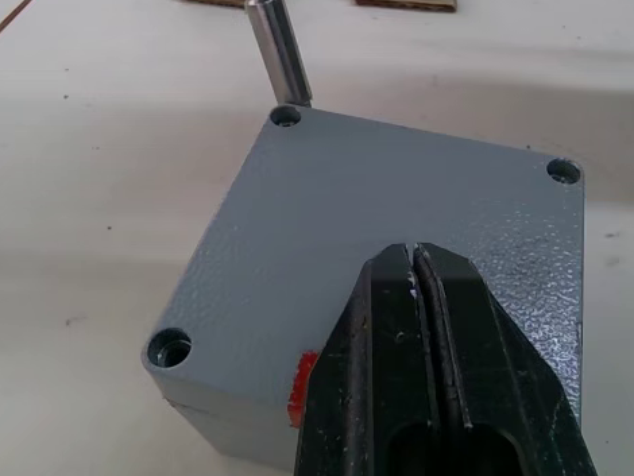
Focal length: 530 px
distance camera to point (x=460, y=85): 22 cm
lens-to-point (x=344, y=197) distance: 12 cm
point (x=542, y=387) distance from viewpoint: 6 cm
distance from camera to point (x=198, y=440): 14 cm
